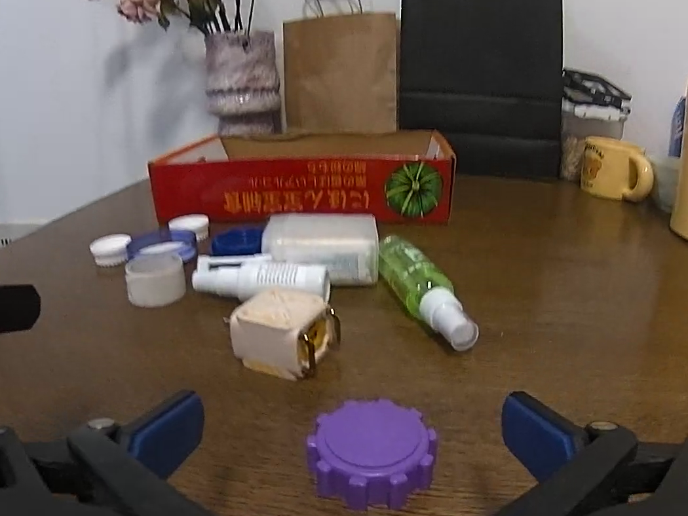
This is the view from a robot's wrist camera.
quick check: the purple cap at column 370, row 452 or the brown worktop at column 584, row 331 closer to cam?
The purple cap.
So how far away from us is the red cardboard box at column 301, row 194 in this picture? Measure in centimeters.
I'd estimate 50 centimeters.
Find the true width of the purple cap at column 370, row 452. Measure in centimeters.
My estimate is 5 centimeters.
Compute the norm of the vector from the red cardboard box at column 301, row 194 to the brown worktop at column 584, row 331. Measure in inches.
Estimated: 12 inches.
